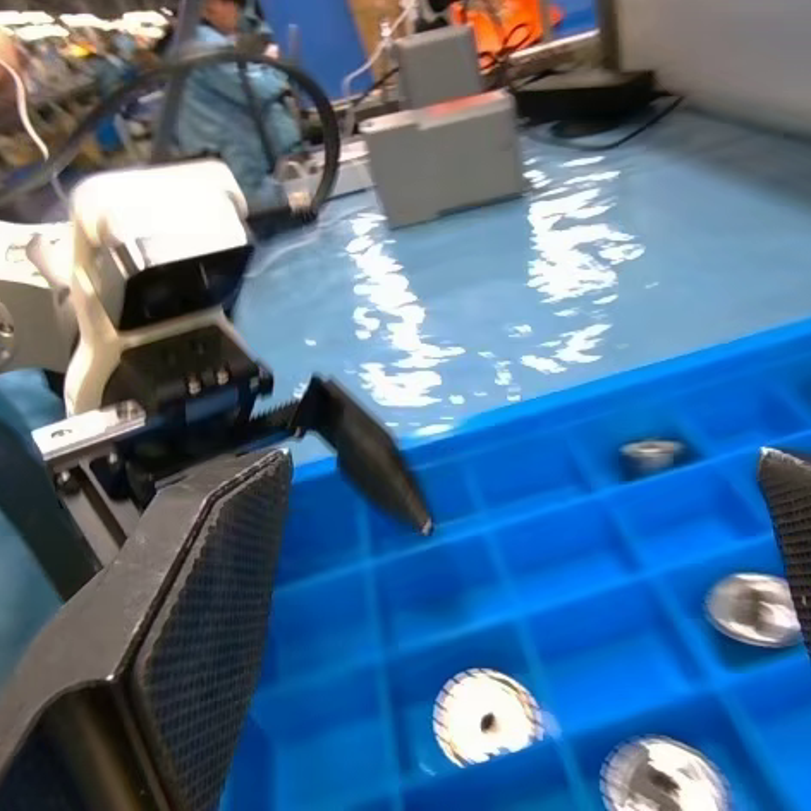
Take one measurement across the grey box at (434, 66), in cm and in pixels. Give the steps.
Physical span ~ 10.4 cm
Edges: (398, 74), (476, 59)
Span in pixels = sqrt((476 - 398)**2 + (74 - 59)**2) = 79 px
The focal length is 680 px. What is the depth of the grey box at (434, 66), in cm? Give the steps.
Depth = focal length * physical span / span in pixels = 680 * 10.4 / 79 = 89.5 cm
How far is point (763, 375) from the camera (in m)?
0.33
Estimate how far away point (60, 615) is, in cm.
6.3
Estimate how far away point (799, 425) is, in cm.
31.6
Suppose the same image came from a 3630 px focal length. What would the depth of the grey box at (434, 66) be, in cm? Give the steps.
Depth = focal length * physical span / span in pixels = 3630 * 10.4 / 79 = 477.9 cm
